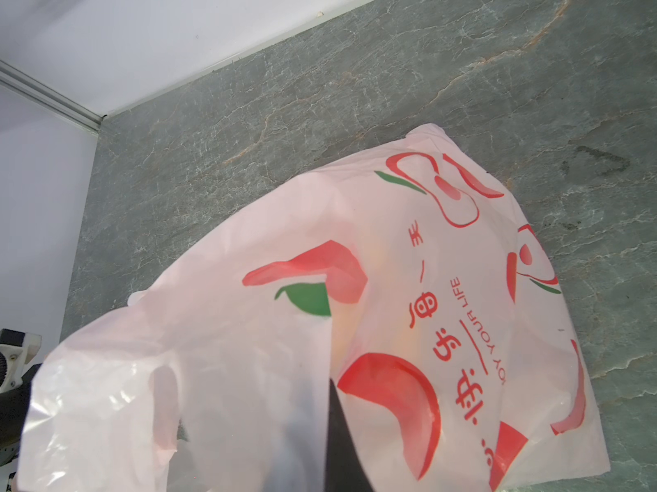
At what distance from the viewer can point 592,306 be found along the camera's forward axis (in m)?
0.260

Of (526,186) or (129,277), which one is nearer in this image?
(526,186)

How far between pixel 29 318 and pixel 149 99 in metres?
0.504

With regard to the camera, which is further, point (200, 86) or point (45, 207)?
point (45, 207)

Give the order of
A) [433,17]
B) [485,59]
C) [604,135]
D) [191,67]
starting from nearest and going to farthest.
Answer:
1. [604,135]
2. [485,59]
3. [433,17]
4. [191,67]

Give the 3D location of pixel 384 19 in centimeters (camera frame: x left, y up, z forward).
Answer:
(-8.0, 30.5, 39.2)

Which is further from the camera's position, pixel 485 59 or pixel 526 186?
pixel 485 59

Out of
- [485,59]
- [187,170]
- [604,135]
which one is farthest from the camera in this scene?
[187,170]

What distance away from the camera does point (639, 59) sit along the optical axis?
0.917 ft

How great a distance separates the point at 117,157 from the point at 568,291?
79.4cm

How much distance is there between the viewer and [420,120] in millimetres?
347

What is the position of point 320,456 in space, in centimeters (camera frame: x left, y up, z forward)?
(0.2, -4.5, 6.5)

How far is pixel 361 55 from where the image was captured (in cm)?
39.7

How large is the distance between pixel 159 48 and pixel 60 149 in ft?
1.181

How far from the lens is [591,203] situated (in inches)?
10.73

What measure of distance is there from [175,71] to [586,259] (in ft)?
2.322

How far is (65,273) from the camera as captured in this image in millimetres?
584

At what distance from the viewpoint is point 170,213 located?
486mm

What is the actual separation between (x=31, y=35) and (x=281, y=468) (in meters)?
0.784

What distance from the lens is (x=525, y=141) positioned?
302mm

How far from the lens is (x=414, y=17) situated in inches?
14.80

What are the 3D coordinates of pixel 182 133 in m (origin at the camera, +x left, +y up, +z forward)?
(0.282, 0.205, 0.515)

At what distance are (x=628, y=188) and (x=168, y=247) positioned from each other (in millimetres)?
595
